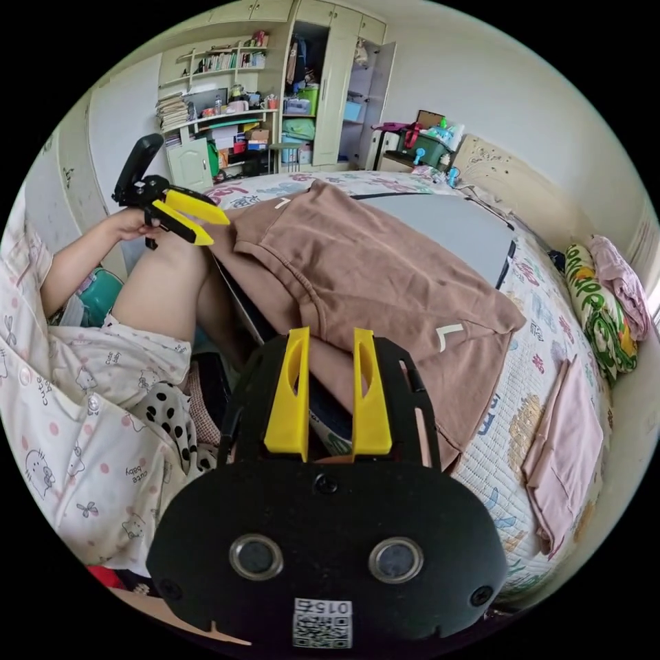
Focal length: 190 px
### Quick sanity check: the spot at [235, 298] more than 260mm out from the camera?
yes

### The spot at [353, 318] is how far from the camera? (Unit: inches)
Around 13.6in.

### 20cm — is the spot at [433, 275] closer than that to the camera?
no

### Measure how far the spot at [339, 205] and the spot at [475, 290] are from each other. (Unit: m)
Looks like 0.524m.

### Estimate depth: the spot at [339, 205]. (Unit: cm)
The depth is 60.6cm.

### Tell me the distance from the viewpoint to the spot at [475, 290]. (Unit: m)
0.429m, roughly.

